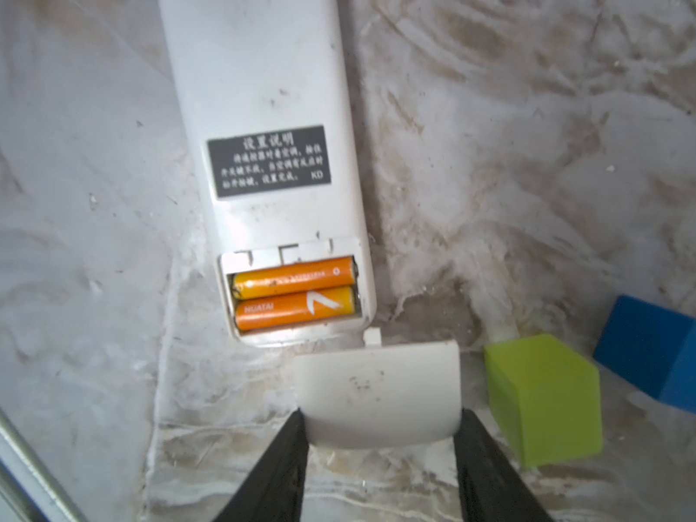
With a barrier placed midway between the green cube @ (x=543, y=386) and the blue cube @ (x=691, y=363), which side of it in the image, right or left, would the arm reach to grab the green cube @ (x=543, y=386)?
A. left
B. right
A
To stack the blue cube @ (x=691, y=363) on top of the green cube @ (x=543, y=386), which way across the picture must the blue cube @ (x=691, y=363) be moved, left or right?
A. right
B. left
B
